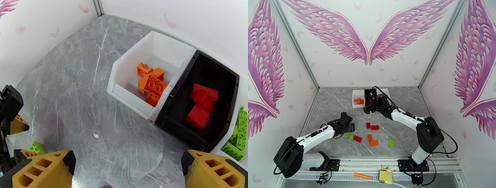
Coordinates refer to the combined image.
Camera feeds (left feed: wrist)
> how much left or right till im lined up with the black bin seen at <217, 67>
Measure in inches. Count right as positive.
7.6
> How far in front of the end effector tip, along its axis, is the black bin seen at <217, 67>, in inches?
6.7
